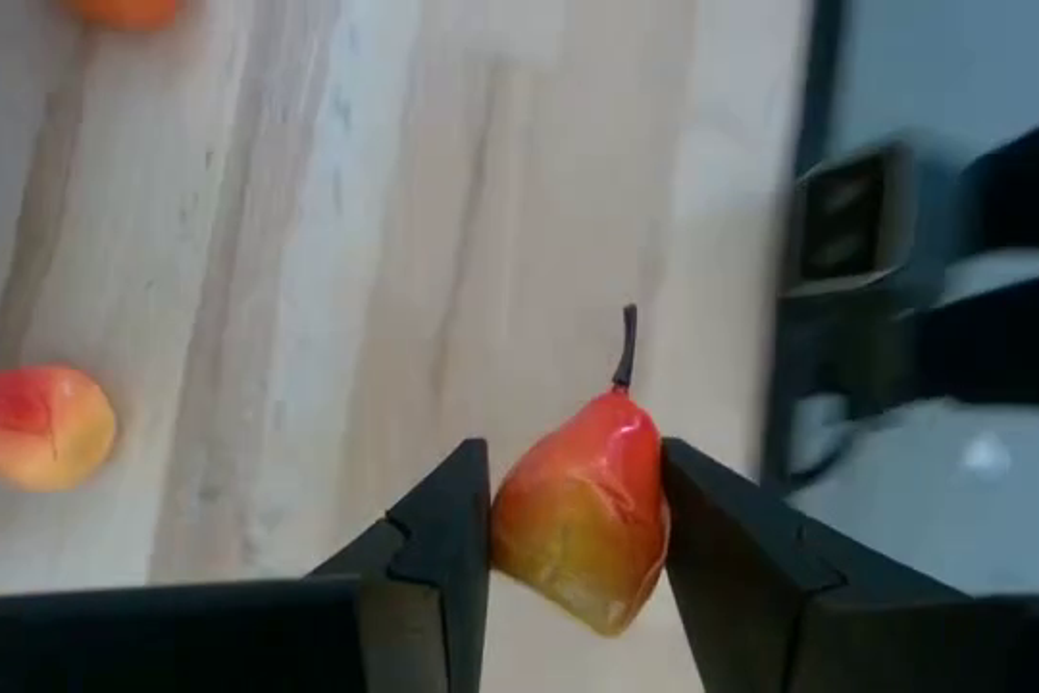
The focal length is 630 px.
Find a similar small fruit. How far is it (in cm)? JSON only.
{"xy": [31, 424], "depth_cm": 14.0}
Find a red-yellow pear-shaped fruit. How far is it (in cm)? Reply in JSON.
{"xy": [576, 511], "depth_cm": 8.9}
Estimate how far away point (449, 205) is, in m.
0.19
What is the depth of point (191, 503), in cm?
16.8
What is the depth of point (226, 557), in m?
0.17
